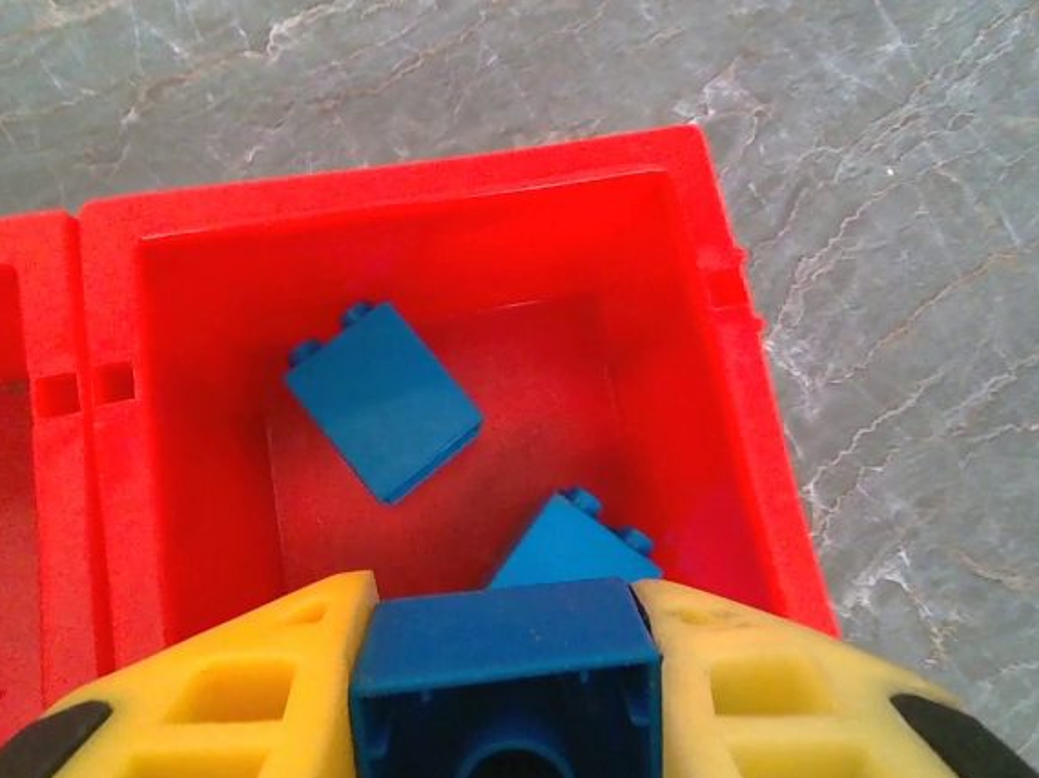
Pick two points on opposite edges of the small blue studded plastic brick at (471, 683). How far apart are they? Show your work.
True span: about 3.0 cm
Opposite edges: (352, 683), (660, 683)
Span in pixels = 660 - 352 = 308 px
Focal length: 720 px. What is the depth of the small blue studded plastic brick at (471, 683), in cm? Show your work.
Distance = focal length * true span / span in pixels = 720 * 3.0 / 308 = 7.0 cm
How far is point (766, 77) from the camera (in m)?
0.237
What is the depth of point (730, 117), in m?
0.233
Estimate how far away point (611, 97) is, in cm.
23.0
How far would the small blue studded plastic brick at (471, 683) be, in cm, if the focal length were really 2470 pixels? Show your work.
Distance = focal length * true span / span in pixels = 2470 * 3.0 / 308 = 24.1 cm
